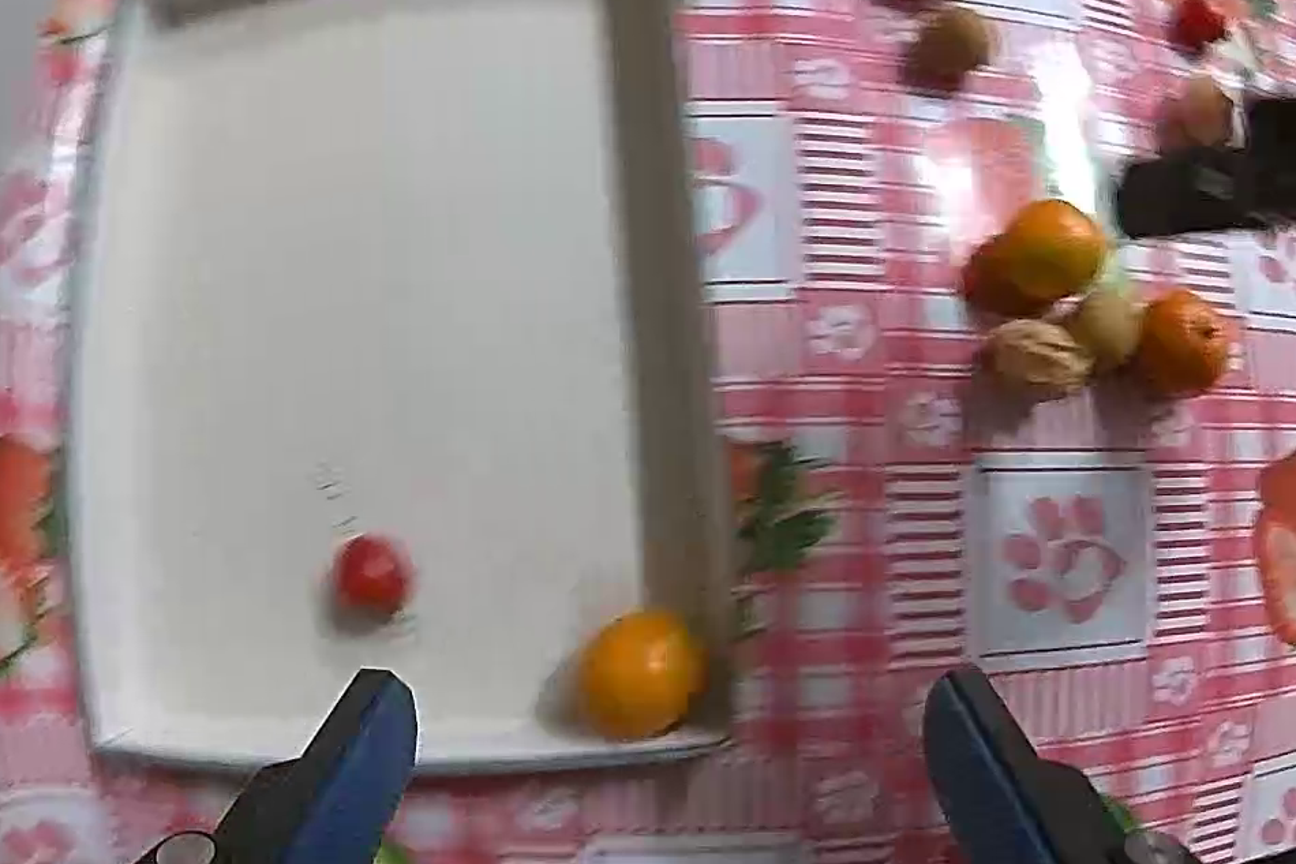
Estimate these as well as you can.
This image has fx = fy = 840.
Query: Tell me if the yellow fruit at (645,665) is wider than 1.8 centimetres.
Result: Yes.
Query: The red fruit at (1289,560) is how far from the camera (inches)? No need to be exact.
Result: Roughly 10 inches.
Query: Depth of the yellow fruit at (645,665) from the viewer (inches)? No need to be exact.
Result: Roughly 9 inches.
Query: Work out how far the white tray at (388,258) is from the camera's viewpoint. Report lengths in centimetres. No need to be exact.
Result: Roughly 26 centimetres.
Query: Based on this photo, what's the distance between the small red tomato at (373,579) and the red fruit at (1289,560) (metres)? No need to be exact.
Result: Roughly 0.33 metres.
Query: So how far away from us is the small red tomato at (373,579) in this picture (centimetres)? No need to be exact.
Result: Roughly 23 centimetres.
